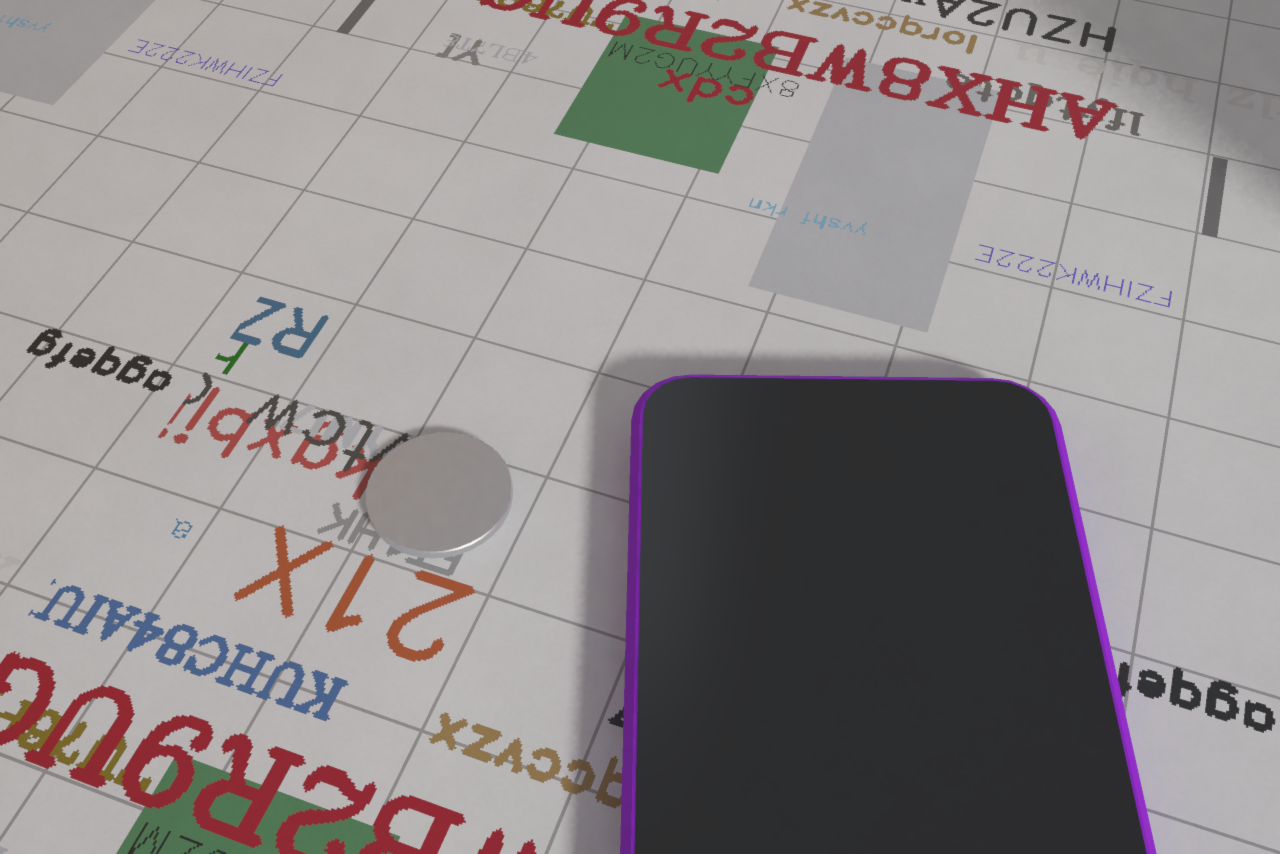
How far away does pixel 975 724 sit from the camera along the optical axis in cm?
18.8

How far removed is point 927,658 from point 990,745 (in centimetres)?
1.5

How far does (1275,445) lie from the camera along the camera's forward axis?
0.228 metres

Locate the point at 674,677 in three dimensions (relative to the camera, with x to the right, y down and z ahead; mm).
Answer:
(5, 37, 193)

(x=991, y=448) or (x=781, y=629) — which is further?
(x=991, y=448)

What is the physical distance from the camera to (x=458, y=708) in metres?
0.199

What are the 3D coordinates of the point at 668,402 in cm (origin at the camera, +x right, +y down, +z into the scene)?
(0.5, -0.4, 22.4)

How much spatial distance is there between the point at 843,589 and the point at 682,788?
4.1 centimetres

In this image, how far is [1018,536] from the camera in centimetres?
20.8

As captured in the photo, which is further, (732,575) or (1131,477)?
(1131,477)

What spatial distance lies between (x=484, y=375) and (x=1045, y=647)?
0.107m

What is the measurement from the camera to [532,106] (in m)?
0.284

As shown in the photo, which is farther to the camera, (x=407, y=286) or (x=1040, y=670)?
(x=407, y=286)

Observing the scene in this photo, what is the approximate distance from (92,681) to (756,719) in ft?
0.333

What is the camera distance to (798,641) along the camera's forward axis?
0.644 feet

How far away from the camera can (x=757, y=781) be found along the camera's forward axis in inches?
7.21

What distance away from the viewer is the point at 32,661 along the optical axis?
0.204 meters
